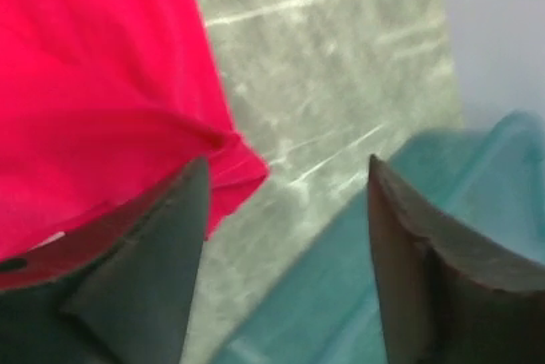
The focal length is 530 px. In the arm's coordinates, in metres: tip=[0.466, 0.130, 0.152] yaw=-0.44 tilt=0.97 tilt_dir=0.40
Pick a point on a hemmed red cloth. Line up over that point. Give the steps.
Hemmed red cloth: at (43, 80)
Spot straight below the gripper: (104, 105)
Offset right in the picture ≈ -0.024 m
Offset up in the picture ≈ 0.013 m
Picture right, in the arm's axes = (cos(yaw), sin(yaw)) = (cos(-0.44), sin(-0.44)) = (0.905, -0.426)
Picture up, in the arm's axes = (-sin(yaw), cos(yaw)) = (0.426, 0.905)
Move = offset right · picture right + offset up · picture up = -0.024 · (0.905, -0.426) + 0.013 · (0.426, 0.905) = (-0.016, 0.022) m
New position = tip + move = (0.466, 0.130) + (-0.016, 0.022) = (0.450, 0.152) m
Distance to move = √((-0.016)² + 0.022²) = 0.027 m
Lined up to begin with (within 0.02 m)? 0.027 ≥ 0.02, so no
